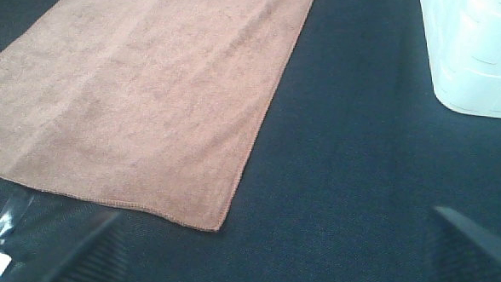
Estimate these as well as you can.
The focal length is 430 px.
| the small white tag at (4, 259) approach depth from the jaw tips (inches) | 7 |
